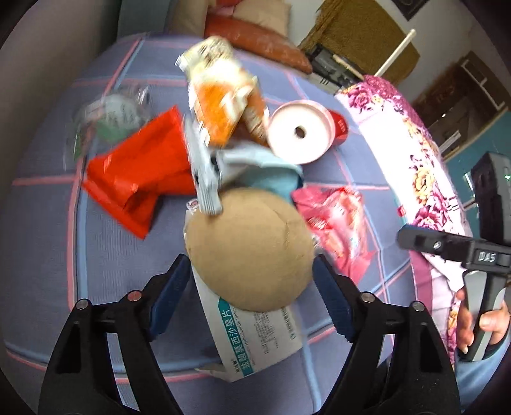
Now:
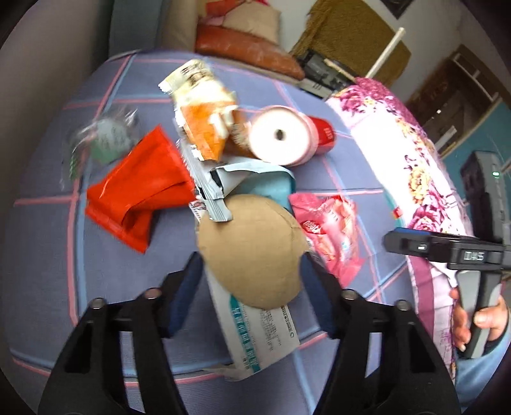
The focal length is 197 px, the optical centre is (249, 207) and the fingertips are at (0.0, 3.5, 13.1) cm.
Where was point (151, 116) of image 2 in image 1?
[163, 97]
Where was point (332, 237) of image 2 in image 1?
[340, 232]
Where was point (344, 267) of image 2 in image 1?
[354, 265]
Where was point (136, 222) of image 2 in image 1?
[140, 205]
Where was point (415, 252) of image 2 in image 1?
[429, 249]
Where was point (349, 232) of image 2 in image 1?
[357, 227]
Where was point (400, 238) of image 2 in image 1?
[415, 235]
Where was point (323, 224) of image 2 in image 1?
[329, 218]
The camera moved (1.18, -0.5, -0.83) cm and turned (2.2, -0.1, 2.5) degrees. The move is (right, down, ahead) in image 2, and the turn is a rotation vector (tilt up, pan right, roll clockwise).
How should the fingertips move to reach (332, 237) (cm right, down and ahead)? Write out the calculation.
In image 1: (340, 232)
Lens distortion: too large to triangulate
Depth by eye ~ 15.9 cm
Right of the camera ~ 7.2 cm
Down from the camera ~ 2.6 cm
Offset = (right, down, depth) - fingertips = (7.2, 2.6, 15.9) - (0.0, 3.5, 13.1) = (7.2, -0.9, 2.8) cm
Between the fingers? no
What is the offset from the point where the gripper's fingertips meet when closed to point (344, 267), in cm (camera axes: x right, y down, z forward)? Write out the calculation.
In image 1: (354, 265)
Lens distortion: too large to triangulate
Depth by eye ~ 15.1 cm
Right of the camera ~ 8.2 cm
Down from the camera ~ 5.2 cm
Offset = (right, down, depth) - fingertips = (8.2, 5.2, 15.1) - (0.0, 3.5, 13.1) = (8.2, 1.7, 2.0) cm
Between the fingers? no
